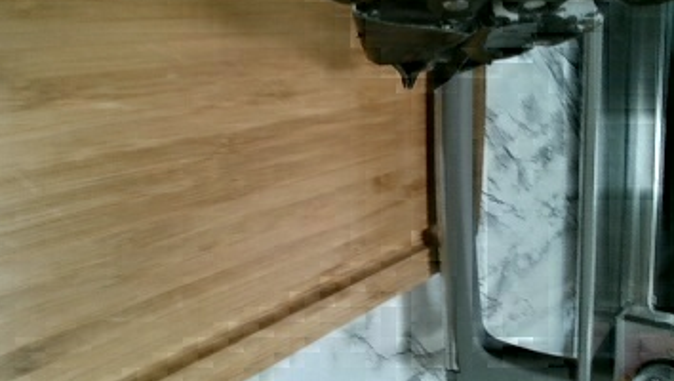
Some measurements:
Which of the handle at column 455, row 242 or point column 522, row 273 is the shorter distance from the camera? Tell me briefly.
Looks like the handle at column 455, row 242.
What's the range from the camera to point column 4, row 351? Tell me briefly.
6 inches from the camera.
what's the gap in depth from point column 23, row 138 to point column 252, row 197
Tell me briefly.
2 inches behind.
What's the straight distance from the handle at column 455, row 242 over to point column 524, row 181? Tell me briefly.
Somewhere around 5 inches.
